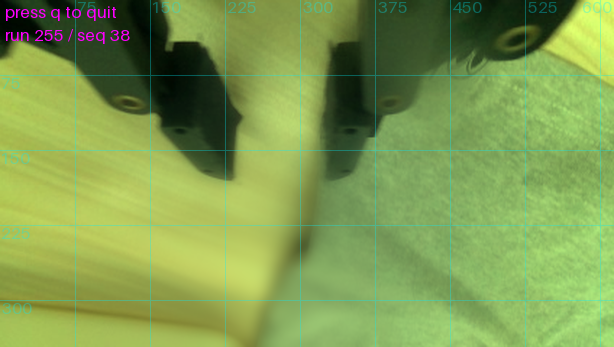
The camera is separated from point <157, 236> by 14.6cm.
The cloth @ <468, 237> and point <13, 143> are 19.0cm apart.
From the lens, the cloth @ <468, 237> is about 13.6cm away.
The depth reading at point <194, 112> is 7.0cm.
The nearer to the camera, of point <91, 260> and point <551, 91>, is point <551, 91>.
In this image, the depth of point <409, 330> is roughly 17.1cm.
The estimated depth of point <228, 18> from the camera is 10.3cm.
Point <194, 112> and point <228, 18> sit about 4.9cm from each other.
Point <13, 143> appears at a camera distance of 12.3cm.
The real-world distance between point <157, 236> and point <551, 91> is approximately 17.3cm.
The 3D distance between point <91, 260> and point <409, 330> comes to 16.8cm.
